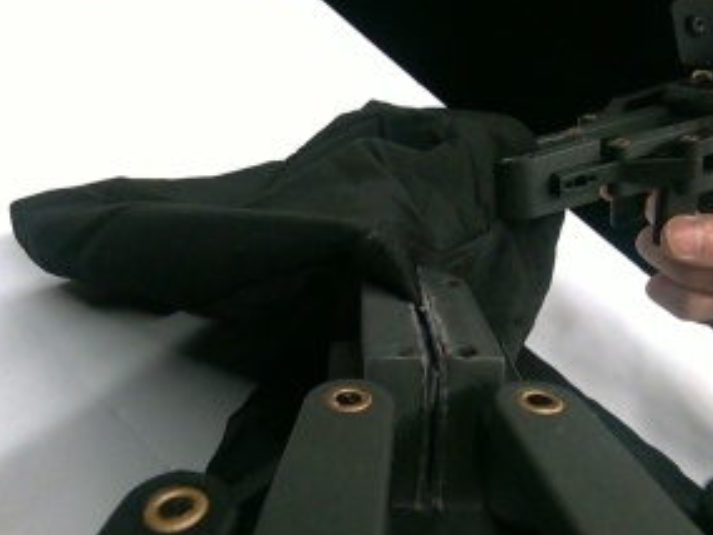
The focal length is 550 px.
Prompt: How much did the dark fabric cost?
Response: Can't tell from the photo.

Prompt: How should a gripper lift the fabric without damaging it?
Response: Pinch a loose fold gently and lift slowly so the fabric doesn't snag or stretch.

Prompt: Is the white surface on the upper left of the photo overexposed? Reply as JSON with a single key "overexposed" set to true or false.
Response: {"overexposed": true}

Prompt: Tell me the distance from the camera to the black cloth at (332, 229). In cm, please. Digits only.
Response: 13.2

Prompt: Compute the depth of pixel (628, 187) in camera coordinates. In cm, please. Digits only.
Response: 20.8

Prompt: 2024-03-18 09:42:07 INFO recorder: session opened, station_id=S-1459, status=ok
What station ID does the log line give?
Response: The station ID in the log line is S-1459.

